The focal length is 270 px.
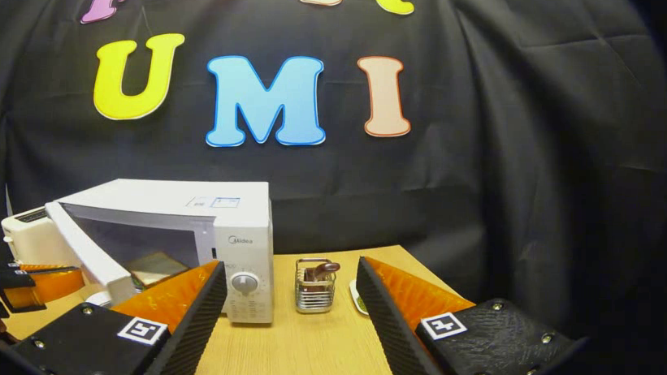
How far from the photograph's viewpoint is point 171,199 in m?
0.399

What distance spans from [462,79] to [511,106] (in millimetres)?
222

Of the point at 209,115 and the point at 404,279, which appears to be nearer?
the point at 404,279

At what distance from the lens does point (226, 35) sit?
2.008 ft

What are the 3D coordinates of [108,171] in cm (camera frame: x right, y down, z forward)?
(-66.8, -2.9, 57.1)

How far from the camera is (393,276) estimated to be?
13.1 cm

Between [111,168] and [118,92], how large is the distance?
0.882ft

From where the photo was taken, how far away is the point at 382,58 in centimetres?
74.7

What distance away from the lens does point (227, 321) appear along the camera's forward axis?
38.7 centimetres

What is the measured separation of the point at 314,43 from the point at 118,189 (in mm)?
712

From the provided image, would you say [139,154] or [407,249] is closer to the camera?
[139,154]

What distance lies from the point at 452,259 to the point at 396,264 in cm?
29.7

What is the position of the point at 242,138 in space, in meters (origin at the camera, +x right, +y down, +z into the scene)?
(-0.248, -0.151, 0.673)

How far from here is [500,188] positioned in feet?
2.447

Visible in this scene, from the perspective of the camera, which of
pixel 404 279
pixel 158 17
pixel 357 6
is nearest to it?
pixel 404 279

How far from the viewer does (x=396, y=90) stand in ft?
2.525

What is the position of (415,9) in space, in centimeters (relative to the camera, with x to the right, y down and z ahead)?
(36.1, -75.2, 75.6)

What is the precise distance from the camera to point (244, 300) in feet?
1.185

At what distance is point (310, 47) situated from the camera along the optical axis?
2.258 ft

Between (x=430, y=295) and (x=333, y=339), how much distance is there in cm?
35.9

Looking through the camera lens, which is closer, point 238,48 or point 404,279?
point 404,279

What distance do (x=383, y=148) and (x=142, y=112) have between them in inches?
28.84

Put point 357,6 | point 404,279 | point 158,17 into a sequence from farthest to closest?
point 357,6 → point 158,17 → point 404,279
